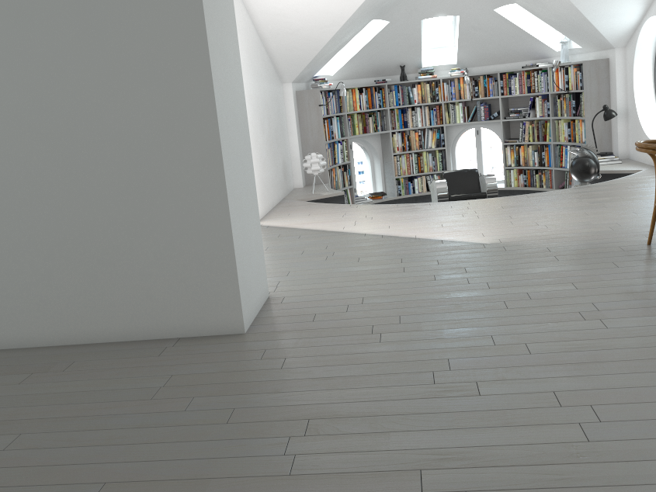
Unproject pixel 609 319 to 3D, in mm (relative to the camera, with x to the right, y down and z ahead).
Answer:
(1386, 361, 3406)

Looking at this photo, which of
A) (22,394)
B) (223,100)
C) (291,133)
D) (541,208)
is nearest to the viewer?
(22,394)

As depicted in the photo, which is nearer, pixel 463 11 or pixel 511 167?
pixel 463 11

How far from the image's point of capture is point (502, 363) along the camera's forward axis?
3.02 metres

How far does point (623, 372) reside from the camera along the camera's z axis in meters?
2.81

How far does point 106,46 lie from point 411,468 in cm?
256

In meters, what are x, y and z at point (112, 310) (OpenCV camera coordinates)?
(-1.19, 0.35, 3.82)

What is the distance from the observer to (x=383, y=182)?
38.4 ft

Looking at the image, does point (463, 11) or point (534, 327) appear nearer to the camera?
point (534, 327)

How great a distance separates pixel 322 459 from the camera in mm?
2387

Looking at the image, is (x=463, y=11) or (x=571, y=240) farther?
(x=463, y=11)

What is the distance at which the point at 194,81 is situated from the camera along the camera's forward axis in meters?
3.50

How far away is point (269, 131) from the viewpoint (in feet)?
27.3

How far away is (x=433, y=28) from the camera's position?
23459 millimetres

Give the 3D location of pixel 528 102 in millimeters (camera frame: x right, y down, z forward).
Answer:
(3229, -2321, 10982)

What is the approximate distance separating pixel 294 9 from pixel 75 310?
4916 mm

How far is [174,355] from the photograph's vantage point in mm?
3556

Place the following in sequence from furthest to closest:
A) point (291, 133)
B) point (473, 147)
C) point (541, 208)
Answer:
1. point (473, 147)
2. point (291, 133)
3. point (541, 208)

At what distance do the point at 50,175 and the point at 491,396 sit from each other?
253 centimetres

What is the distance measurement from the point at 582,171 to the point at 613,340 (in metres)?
5.24

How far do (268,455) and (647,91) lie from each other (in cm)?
810

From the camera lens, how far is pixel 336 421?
2649 mm

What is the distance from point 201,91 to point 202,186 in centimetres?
49
